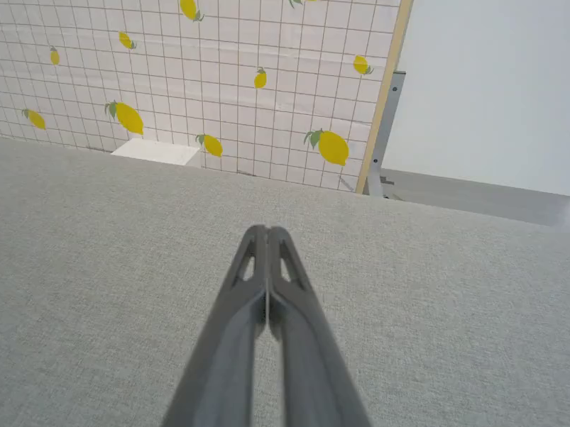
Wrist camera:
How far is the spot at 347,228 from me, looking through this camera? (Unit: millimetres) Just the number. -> 370
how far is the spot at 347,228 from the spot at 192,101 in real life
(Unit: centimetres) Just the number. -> 70.0
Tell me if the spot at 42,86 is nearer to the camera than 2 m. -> yes
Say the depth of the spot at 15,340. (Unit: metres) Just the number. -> 0.224
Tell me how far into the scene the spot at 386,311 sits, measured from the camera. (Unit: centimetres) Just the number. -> 28.1
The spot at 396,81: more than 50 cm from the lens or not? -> yes
